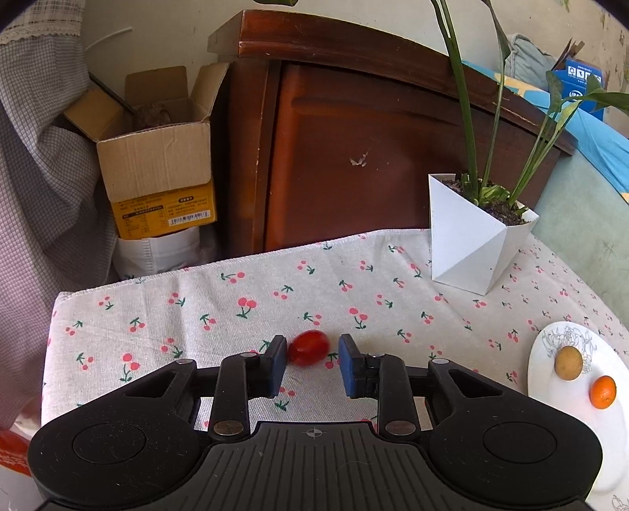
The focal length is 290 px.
camera depth of the wooden cabinet at (372, 149) ... 8 inches
distance from camera to the red cherry tomato ... 6 inches
the point at (526, 104) range from camera ... 8 inches
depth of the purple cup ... not in frame
estimated 3D distance, the point at (229, 345) to the open cardboard box at (156, 157) ... 8 inches
true distance the point at (181, 174) to the point at (108, 183) ... 3 inches
white angular plant pot in view ... 1
